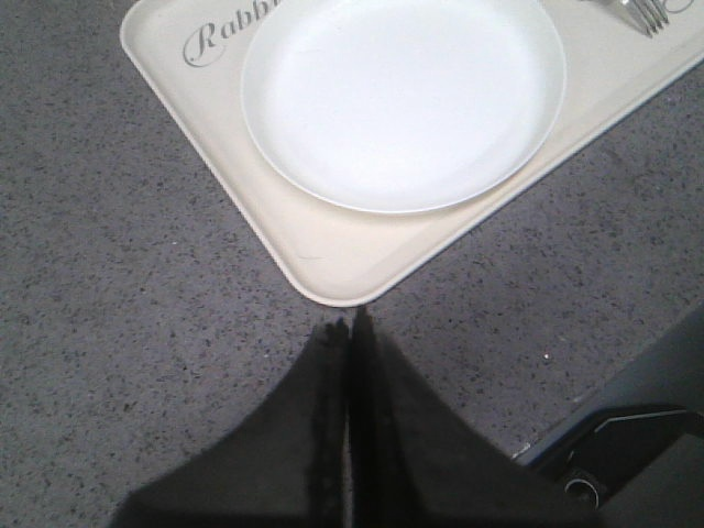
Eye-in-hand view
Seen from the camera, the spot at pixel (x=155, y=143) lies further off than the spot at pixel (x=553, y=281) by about 6.7cm.
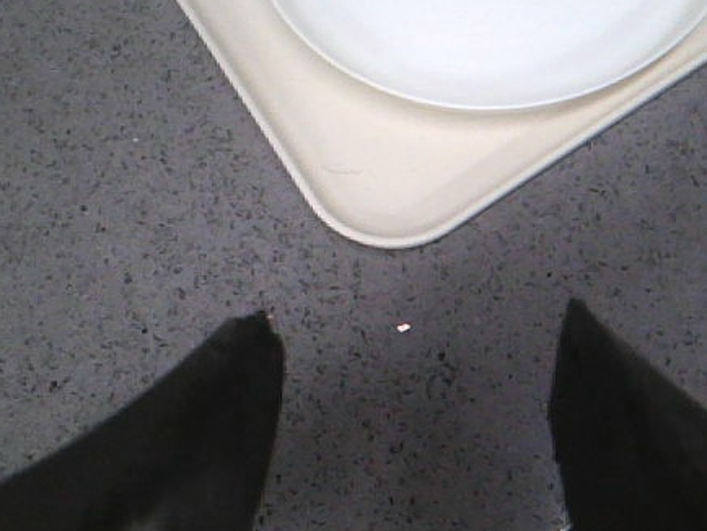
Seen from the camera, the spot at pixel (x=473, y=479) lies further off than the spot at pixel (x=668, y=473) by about 16.3cm.
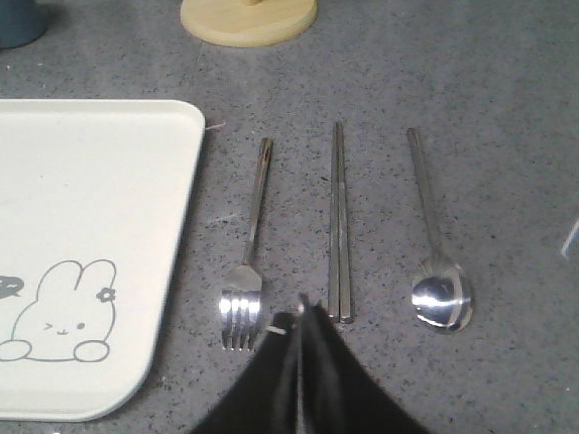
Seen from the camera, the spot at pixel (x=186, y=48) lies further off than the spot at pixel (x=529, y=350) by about 22.0cm.
